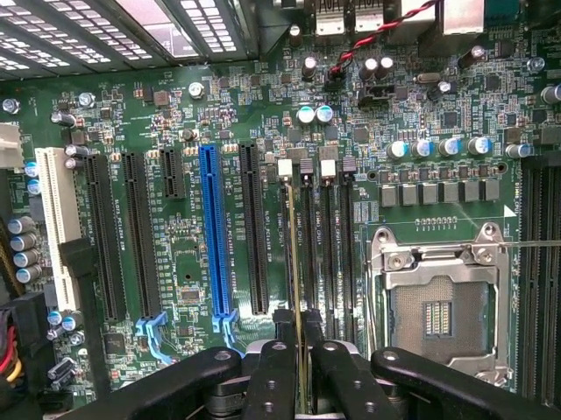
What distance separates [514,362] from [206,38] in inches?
9.18

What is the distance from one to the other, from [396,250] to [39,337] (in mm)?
201

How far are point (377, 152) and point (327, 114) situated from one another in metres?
0.034

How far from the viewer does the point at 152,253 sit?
19.2 centimetres

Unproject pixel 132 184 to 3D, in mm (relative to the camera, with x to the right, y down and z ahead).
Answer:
(-78, -16, 182)

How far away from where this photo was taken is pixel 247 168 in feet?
0.579

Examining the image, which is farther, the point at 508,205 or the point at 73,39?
the point at 508,205

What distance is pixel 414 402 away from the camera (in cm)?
9.4

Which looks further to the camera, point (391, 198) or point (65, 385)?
point (65, 385)

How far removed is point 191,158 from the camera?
0.609 feet

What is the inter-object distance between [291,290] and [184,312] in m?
0.063

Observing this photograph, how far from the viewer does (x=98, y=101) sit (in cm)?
18.4

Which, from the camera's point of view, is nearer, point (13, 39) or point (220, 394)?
point (220, 394)

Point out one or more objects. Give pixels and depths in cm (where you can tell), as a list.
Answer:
- empty processor socket [443,307]: 18.8 cm
- ram [294,262]

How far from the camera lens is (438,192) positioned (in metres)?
0.182

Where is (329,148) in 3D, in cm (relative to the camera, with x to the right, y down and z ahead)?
(2.5, -3.4, 17.7)

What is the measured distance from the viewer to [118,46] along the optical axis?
0.150 m

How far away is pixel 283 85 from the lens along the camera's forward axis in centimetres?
17.9
